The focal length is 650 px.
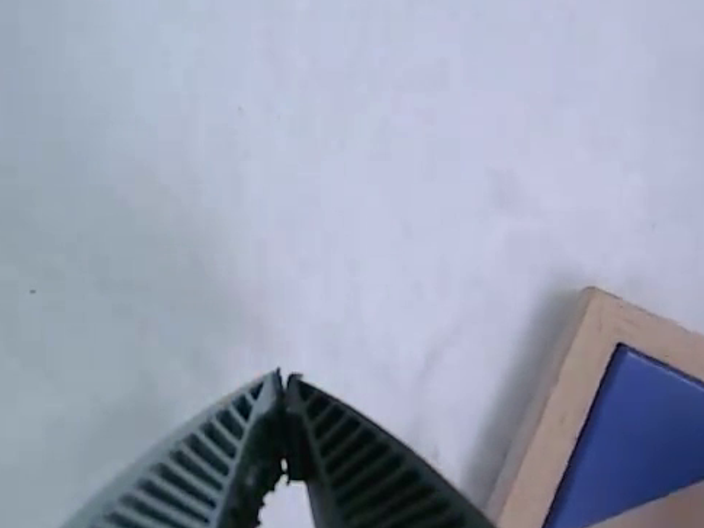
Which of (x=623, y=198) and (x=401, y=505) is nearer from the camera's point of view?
(x=401, y=505)

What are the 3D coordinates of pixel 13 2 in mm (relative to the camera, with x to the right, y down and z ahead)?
(-81, -63, 155)

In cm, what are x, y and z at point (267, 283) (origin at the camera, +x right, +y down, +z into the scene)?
(-2.0, 0.5, 15.3)

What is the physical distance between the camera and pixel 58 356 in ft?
0.490

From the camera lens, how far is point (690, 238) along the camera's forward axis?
159mm

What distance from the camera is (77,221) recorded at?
15.2cm

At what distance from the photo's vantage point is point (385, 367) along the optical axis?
153mm

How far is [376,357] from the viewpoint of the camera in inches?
6.04

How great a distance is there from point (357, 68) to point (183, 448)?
9.8 centimetres

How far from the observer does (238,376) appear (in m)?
0.151

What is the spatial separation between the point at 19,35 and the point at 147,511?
121mm

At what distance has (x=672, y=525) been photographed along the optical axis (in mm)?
153

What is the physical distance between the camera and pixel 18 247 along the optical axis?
0.151m

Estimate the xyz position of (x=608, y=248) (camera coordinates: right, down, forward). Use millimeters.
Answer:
(61, -4, 159)

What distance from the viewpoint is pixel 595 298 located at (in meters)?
0.157

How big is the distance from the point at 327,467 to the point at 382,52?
100mm

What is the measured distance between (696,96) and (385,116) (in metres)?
0.074

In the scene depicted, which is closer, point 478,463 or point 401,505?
point 401,505

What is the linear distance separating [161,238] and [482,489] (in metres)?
0.095

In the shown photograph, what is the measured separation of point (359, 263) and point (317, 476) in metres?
0.063
